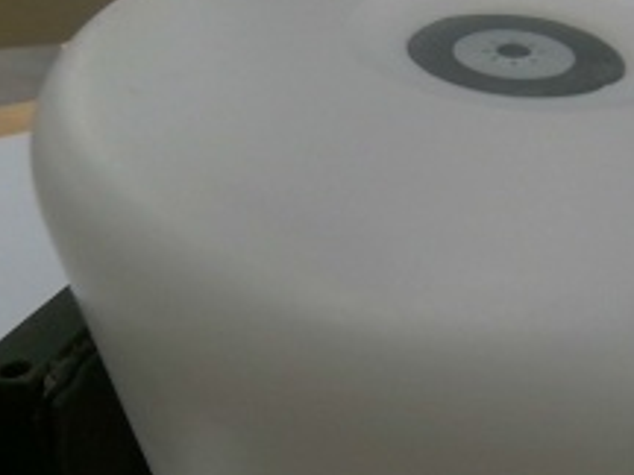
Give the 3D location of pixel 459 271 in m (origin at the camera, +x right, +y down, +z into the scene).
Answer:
(0.012, 0.003, 0.051)

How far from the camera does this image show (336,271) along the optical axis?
0.052 m

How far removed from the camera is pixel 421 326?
0.048 m

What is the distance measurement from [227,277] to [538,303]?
2.5cm

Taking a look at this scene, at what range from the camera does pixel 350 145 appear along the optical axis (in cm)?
6.3

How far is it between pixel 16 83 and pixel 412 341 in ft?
5.855

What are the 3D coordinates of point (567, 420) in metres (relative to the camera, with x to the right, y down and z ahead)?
(0.019, 0.014, 0.045)

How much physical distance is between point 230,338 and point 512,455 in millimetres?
24

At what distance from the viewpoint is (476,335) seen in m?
0.047

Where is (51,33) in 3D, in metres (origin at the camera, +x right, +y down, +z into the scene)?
(-0.600, -0.466, 1.565)

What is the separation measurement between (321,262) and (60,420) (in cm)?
3.9

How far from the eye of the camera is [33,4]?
1.505m

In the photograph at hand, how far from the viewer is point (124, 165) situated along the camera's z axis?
0.204ft

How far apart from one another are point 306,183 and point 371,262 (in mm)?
12

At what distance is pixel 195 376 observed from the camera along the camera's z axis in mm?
57

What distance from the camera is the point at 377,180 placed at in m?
0.059

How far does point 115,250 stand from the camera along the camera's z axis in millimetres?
60
